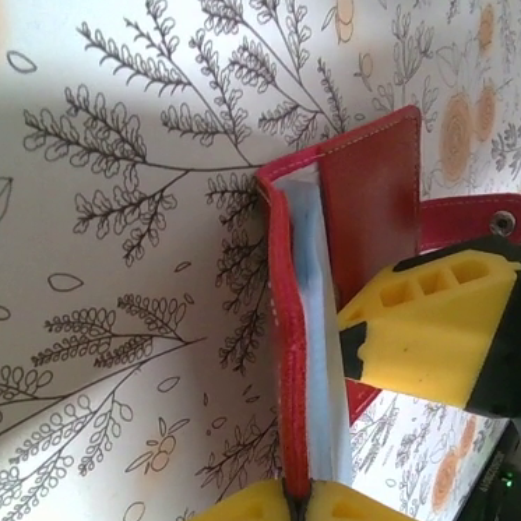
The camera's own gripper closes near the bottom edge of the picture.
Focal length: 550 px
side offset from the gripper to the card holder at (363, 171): right by 2.1 cm
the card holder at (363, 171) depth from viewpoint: 16.1 cm
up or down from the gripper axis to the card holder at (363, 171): up
